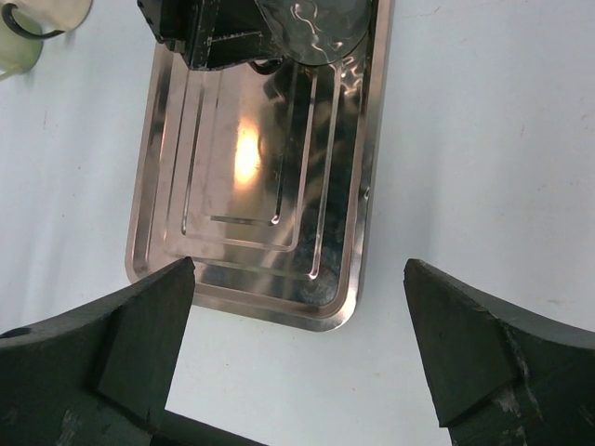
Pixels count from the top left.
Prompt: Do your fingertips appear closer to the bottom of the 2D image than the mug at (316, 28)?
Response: yes

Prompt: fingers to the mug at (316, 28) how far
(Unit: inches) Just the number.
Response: 8.7

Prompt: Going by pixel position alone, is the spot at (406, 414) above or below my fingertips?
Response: below

